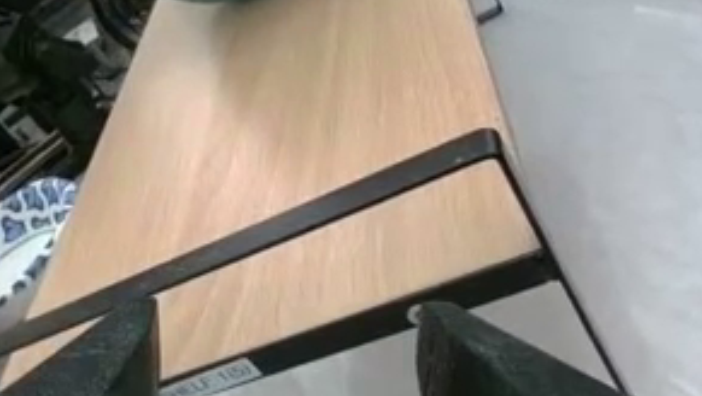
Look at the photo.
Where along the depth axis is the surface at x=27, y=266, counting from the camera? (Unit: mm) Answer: 687
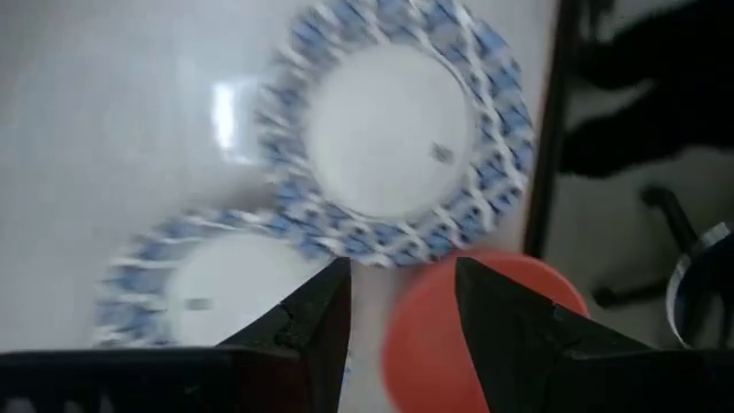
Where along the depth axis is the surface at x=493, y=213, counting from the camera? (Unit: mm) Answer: 287
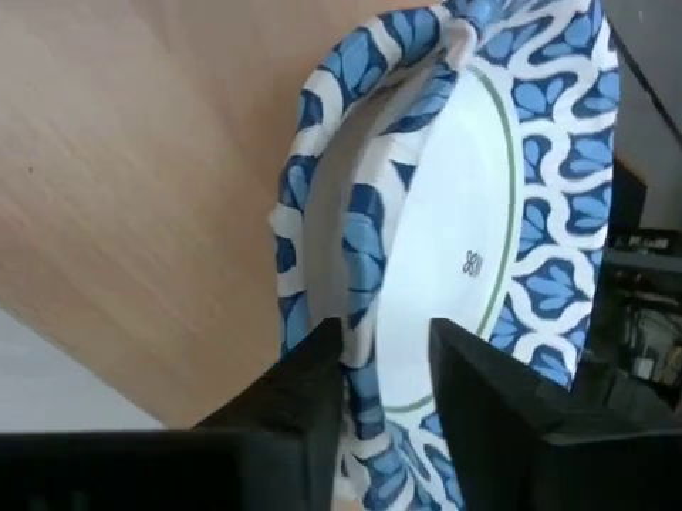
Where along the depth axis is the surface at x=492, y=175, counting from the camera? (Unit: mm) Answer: 188
